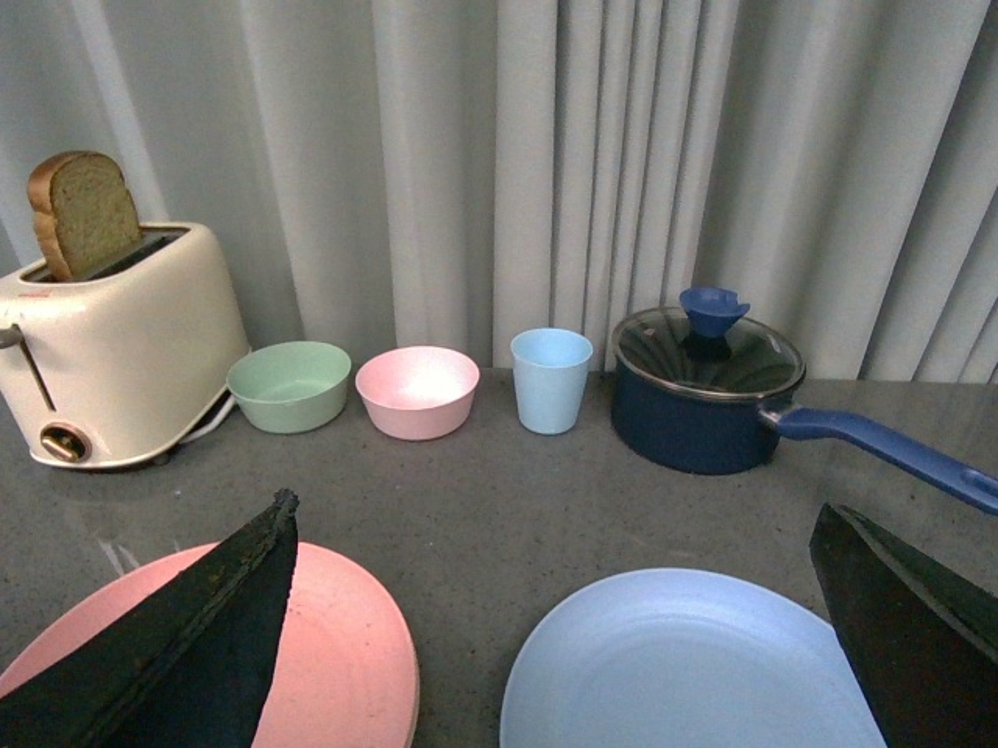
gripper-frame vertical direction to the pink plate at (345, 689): down
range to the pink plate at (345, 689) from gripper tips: 30.7 cm
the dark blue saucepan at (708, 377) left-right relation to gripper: right
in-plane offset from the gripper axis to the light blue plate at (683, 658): 10.4 cm right, then 26.7 cm down
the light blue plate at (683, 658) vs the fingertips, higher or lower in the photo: lower
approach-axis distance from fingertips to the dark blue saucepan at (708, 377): 37.2 cm
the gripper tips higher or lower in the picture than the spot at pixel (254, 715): higher
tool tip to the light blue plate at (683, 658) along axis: 16.7 cm
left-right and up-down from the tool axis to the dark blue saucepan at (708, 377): 16.4 cm right, then 18.5 cm down
